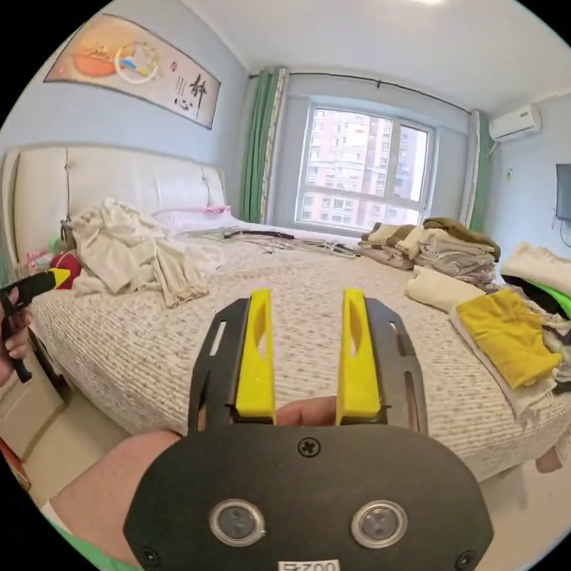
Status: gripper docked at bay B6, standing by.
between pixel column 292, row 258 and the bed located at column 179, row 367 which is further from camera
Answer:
Probably pixel column 292, row 258.
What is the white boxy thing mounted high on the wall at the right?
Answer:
An air conditioner
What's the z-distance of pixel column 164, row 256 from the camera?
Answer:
It's about 0.58 meters away.
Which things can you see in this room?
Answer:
I can see a bed, piles of folded clothes, a crumpled cream cloth, a window with green curtains, a wall picture, an air conditioner and grippers with yellow jaws.
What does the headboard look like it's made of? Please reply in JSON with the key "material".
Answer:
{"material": "padded leather or faux leather"}
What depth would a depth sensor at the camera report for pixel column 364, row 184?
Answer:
Looks like 2.60 meters.
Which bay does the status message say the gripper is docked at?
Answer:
The gripper is docked at bay B6.
